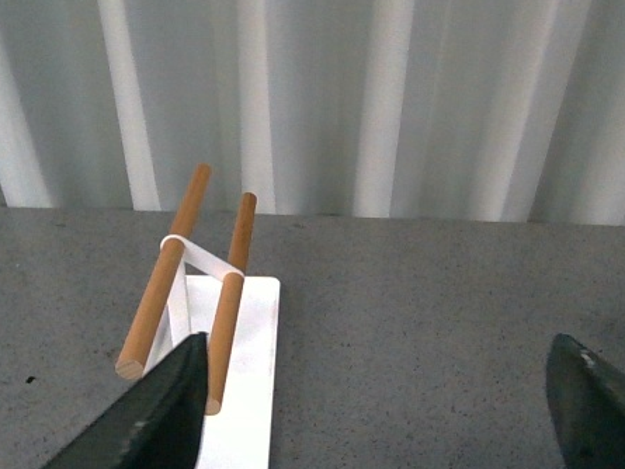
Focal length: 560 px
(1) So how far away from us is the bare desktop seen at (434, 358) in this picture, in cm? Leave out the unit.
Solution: 49.3
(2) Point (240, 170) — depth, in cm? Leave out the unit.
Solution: 68.4
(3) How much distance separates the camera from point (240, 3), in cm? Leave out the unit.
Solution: 56.4
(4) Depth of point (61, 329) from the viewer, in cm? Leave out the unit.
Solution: 50.9
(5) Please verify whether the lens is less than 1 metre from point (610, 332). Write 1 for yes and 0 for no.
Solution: 1
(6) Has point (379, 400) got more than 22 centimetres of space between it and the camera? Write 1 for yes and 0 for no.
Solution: 1
